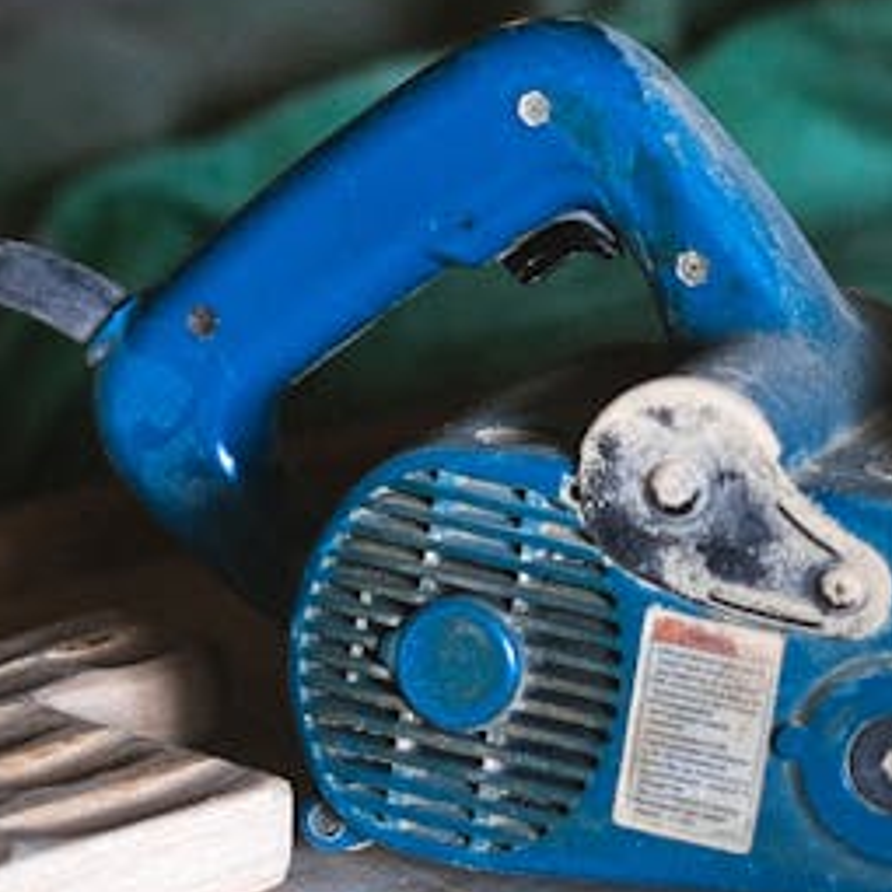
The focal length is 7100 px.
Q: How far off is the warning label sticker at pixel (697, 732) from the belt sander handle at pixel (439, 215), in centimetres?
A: about 15.8 cm
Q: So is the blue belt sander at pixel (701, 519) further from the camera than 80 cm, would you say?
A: yep
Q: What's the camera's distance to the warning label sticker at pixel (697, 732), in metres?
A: about 1.751 m
